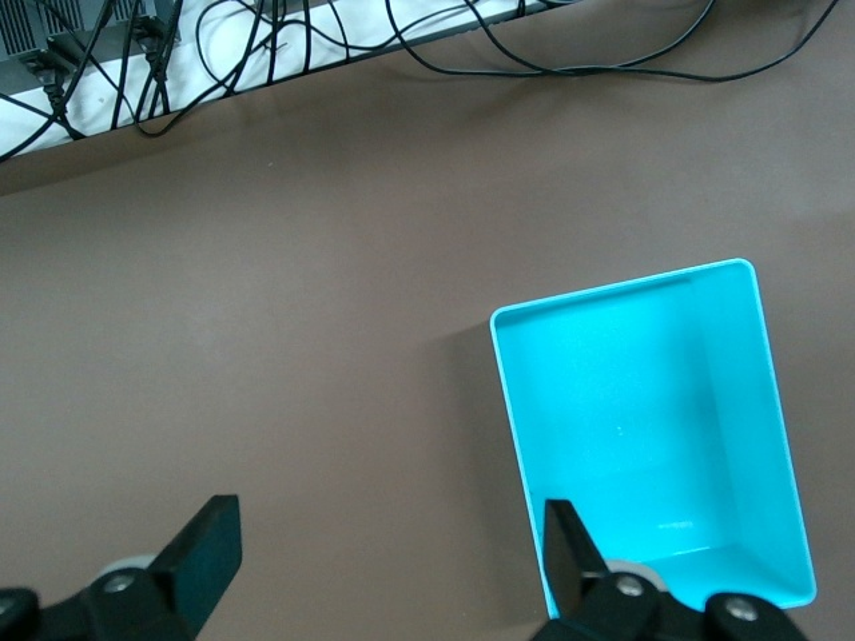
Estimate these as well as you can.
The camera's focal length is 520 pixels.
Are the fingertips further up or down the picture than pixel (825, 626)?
Up.
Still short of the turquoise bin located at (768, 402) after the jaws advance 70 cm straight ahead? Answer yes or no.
no
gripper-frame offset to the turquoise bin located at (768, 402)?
32.2 cm to the right, 4.9 cm down, 29.8 cm forward.
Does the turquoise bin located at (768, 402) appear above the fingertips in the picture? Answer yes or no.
Yes.
